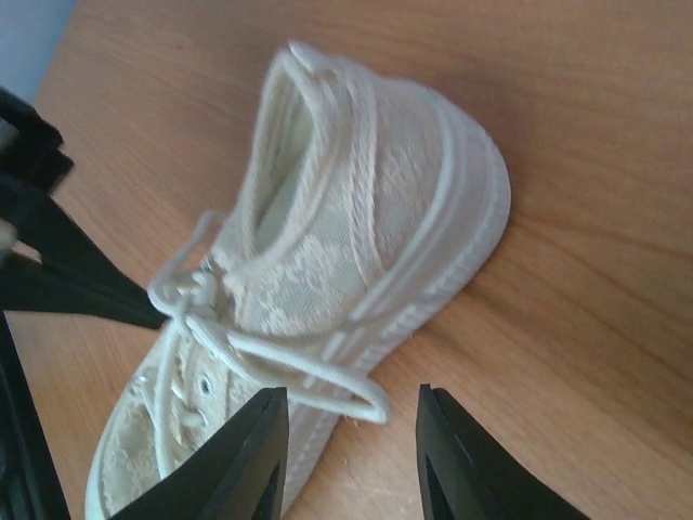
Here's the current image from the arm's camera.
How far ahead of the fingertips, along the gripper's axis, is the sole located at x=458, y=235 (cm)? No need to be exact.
Approximately 6cm.
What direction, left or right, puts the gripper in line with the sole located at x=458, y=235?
For the sole located at x=458, y=235, it's right.
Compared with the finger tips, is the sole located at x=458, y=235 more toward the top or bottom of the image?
The sole located at x=458, y=235 is closer to the top edge than the finger tips.
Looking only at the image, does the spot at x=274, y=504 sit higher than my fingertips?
No.
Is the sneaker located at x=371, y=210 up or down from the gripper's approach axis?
Move the gripper up.
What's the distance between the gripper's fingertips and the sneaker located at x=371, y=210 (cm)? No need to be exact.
approx 5cm
